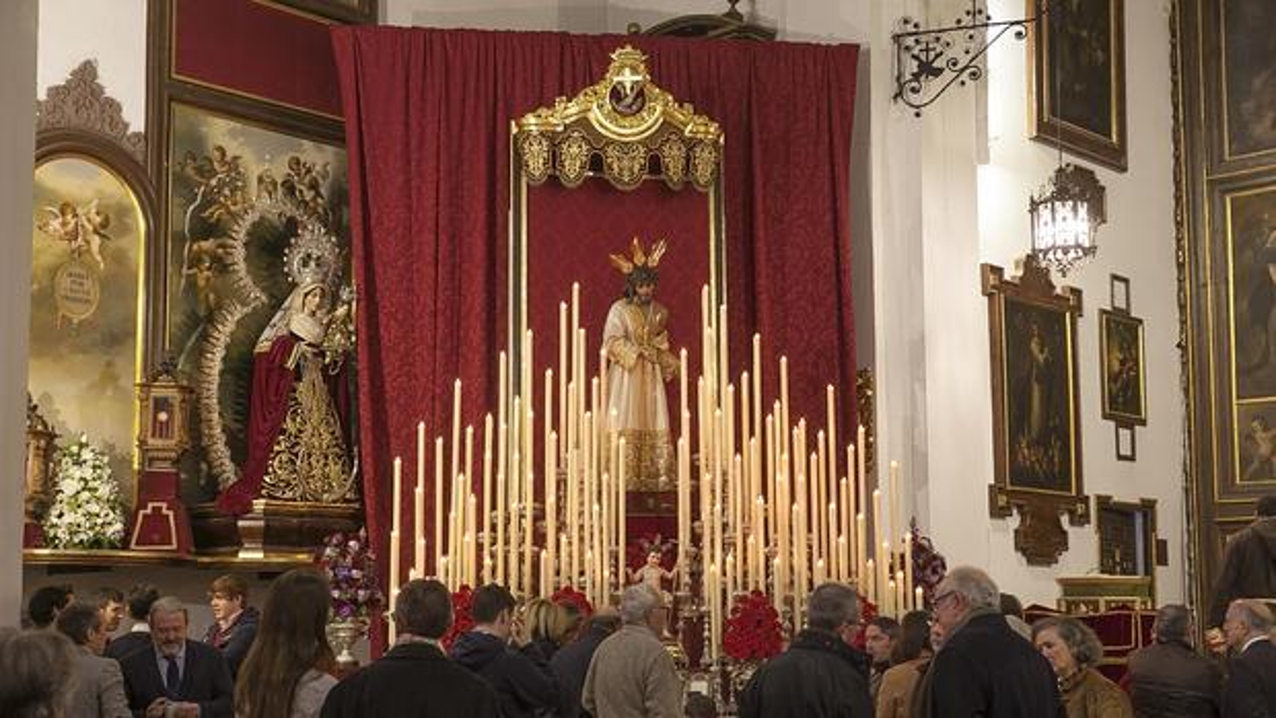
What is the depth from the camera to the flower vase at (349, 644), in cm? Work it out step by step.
Edge pixels: (347, 618), (347, 664)
Real span parallel to the image plane ≈ 31.5 cm
Span in the image = 664 - 618 = 46 px
Focal length ≈ 2030 px
Distance = focal length · real span / span in the image = 2030 · 31.5 / 46 = 1390.1 cm
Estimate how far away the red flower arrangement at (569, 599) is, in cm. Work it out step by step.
Edge pixels: (554, 592), (593, 612)
Real span parallel to the image plane ≈ 27.1 cm
Span in the image = √((593 - 554)² + (612 - 592)²) = 44 px
Distance = focal length · real span / span in the image = 2030 · 27.1 / 44 = 1250.3 cm
